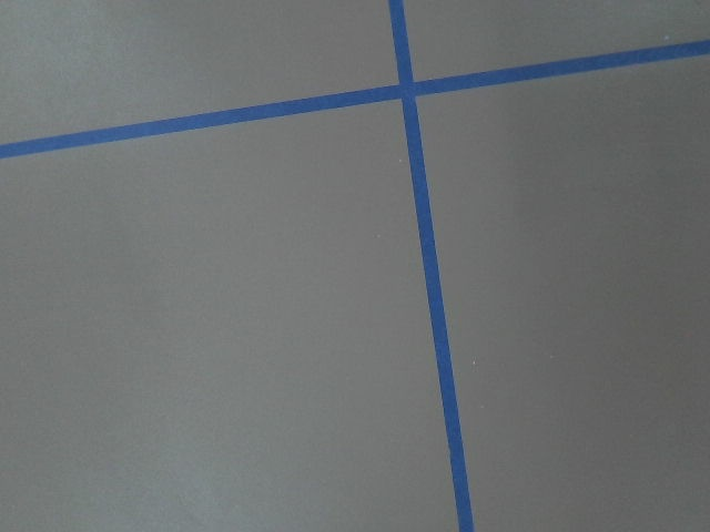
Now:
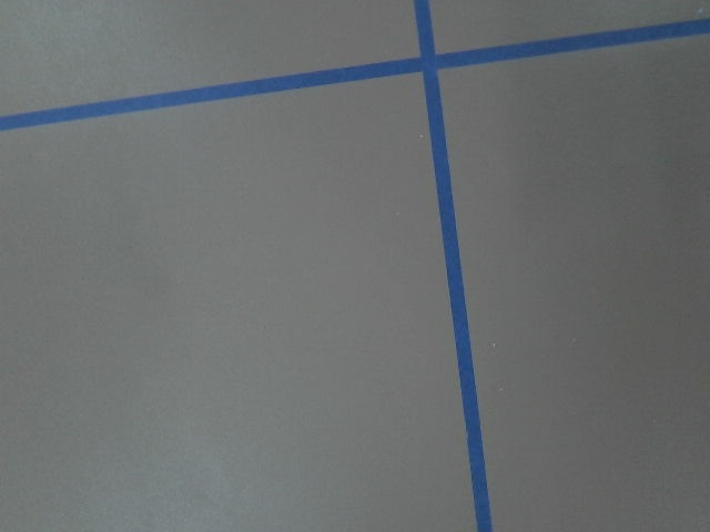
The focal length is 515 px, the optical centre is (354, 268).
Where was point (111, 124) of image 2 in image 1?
[100, 152]
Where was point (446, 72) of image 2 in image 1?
[424, 99]
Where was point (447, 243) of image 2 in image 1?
[428, 264]
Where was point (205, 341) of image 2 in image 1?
[193, 363]
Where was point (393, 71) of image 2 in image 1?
[373, 99]
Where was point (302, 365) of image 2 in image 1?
[288, 385]
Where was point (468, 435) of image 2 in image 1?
[451, 452]
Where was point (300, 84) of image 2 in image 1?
[283, 112]
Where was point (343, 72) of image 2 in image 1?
[324, 100]
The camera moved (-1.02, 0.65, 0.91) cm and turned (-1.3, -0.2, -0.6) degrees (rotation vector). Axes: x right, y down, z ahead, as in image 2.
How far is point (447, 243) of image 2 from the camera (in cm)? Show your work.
In image 1: (428, 264)
Lens distortion: small
Without the rotation = (428, 264) rotated by (1.3, 0.2, 0.6) degrees = (430, 253)
Disparity in x = 430 - 447 = -17 px
Pixels from centre = 430 - 354 = 76 px
Depth = (focal length * move right - pixels from centre * move ahead) / disparity = (515 * (-1.02) - 76 * 0.91) / (-17) = (-525.3 - 69.16) / (-17) = -594.46 / (-17) = 35.0 cm
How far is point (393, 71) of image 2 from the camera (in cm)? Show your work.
In image 1: (373, 99)
Lens distortion: small
Without the rotation = (373, 99) rotated by (1.3, 0.2, 0.6) degrees = (377, 86)
Disparity in x = 377 - 393 = -16 px
Pixels from centre = 377 - 354 = 23 px
Depth = (focal length * move right - pixels from centre * move ahead) / disparity = (515 * (-1.02) - 23 * 0.91) / (-16) = (-525.3 - 20.93) / (-16) = -546.23 / (-16) = 34.1 cm
